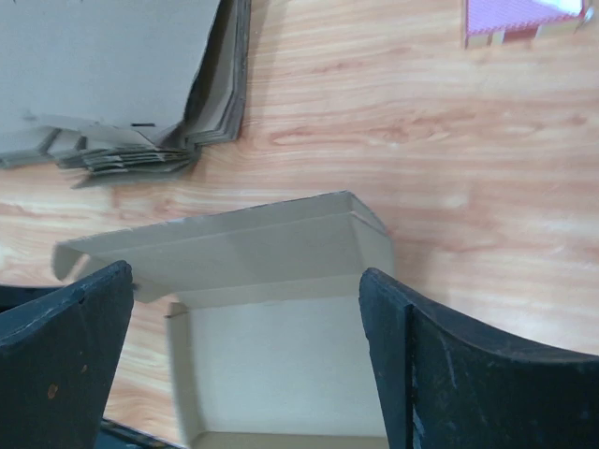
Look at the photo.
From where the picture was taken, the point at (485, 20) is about 0.384 m away.
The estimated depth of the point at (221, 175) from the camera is 0.479 m.
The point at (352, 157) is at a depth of 0.426 m.
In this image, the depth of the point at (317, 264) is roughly 0.327 m.
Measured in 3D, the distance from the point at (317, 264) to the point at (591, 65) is 0.292 m.
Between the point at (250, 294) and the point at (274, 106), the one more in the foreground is the point at (250, 294).
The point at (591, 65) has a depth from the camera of 0.366 m.
